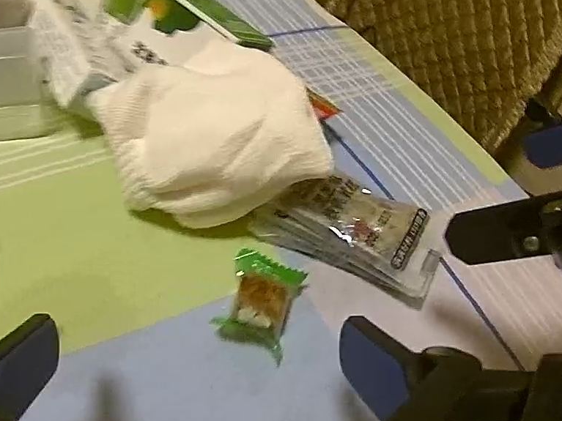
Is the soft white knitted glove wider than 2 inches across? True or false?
True.
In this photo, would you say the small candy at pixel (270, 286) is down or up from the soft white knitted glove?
Down.
